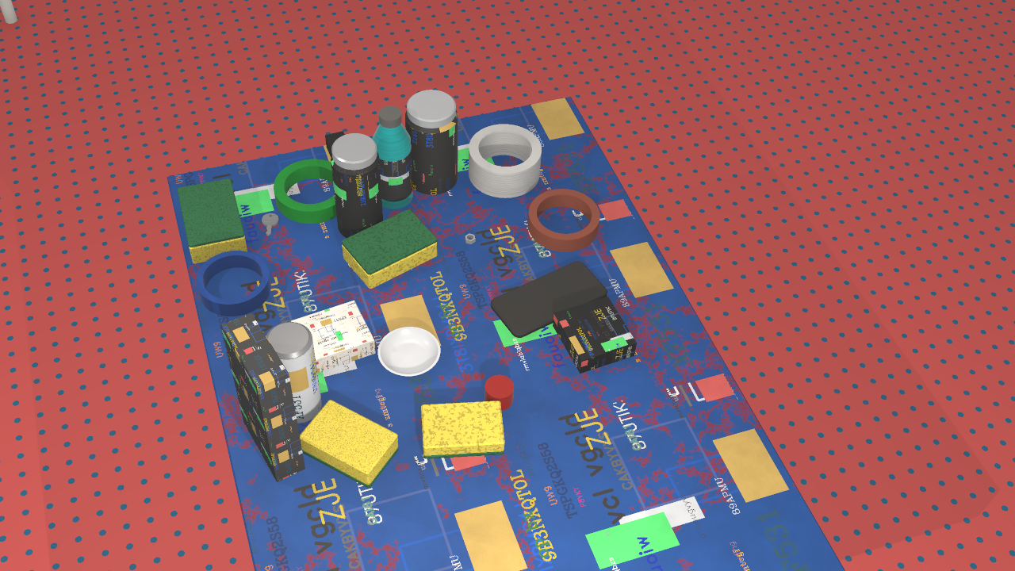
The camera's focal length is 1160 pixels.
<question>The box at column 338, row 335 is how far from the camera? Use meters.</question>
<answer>Around 1.44 metres</answer>
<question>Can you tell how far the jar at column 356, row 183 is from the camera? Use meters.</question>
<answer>Around 1.50 metres</answer>
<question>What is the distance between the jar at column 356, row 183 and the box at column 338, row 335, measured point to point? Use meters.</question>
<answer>Around 0.20 metres</answer>
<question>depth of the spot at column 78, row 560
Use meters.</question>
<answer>Around 1.92 metres</answer>
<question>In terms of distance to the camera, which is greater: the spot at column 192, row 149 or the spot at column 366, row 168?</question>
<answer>The spot at column 192, row 149</answer>
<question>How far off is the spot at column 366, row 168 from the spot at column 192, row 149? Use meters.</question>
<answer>Around 1.21 metres</answer>
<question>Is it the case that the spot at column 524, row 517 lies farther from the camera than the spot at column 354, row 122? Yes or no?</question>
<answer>No</answer>
